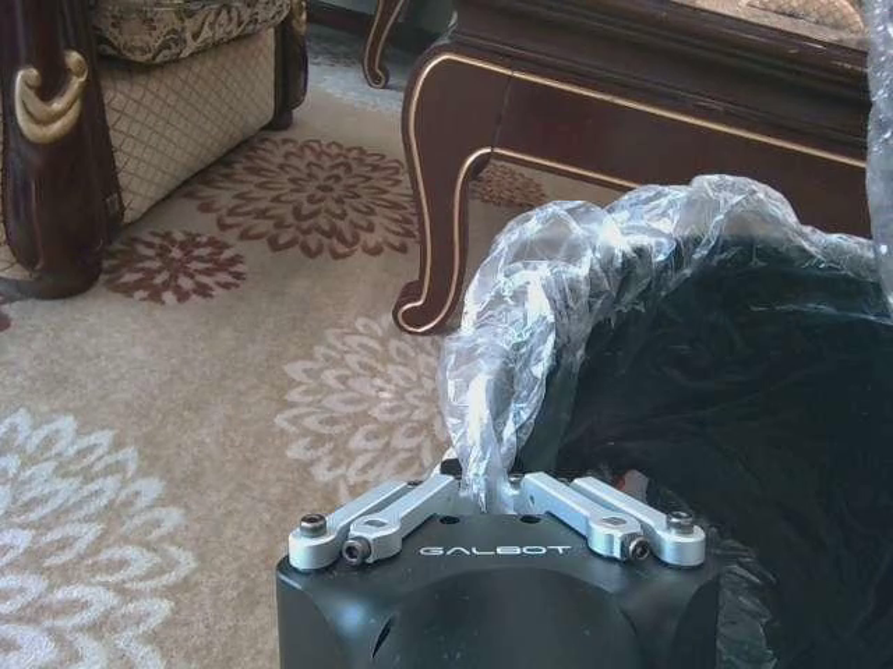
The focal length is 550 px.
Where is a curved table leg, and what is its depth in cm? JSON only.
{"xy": [454, 101], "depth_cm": 66.4}
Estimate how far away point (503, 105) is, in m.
0.66
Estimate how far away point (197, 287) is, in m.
0.86
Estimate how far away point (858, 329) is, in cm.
23.9
